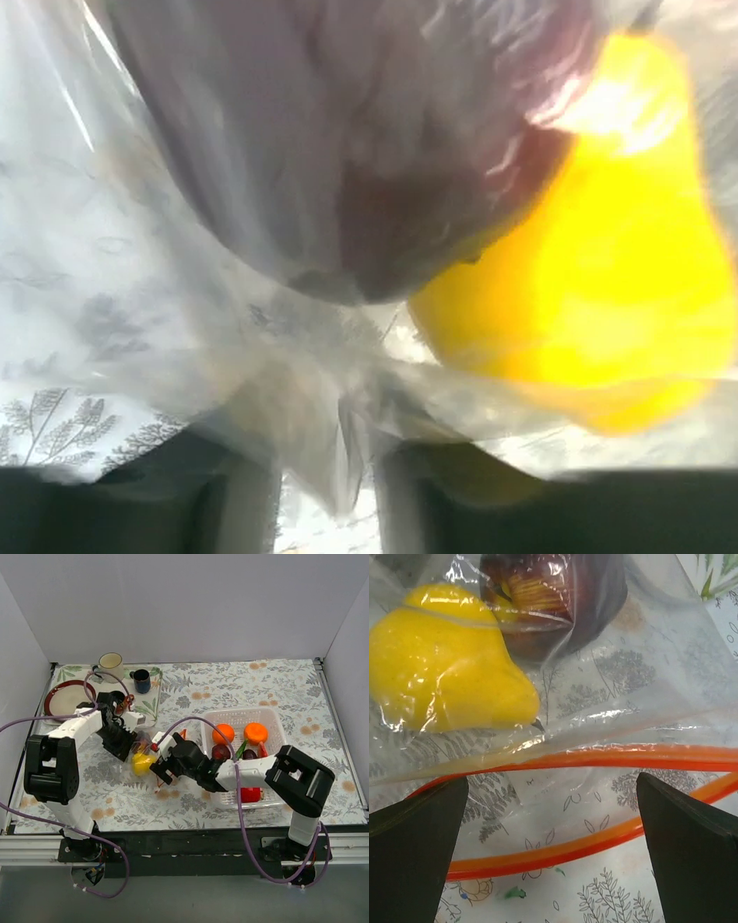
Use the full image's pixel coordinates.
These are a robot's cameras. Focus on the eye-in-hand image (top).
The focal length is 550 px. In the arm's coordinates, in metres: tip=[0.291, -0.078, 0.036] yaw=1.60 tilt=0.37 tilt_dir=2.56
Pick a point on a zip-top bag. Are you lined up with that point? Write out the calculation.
Zip-top bag: pixel (242, 386)
Spot straight below the gripper: (308, 321)
Error right in the image ≈ -0.023 m
Error up in the image ≈ -0.020 m
Image right, in the arm's axes = (cos(yaw), sin(yaw)) = (cos(1.60), sin(1.60)) = (-0.029, 1.000)
Image up, in the arm's axes = (-sin(yaw), cos(yaw)) = (-1.000, -0.029)
Move = error right × image right + error up × image up = -0.023 × (-0.029, 1.000) + (-0.020) × (-1.000, -0.029) = (0.021, -0.022) m
New position = tip + move = (0.291, -0.078) + (0.021, -0.022) = (0.312, -0.100) m
Distance to move = √(0.021² + (-0.022)²) = 0.030 m
Lined up (within 0.02 m)? 0.030 ≥ 0.02, so no
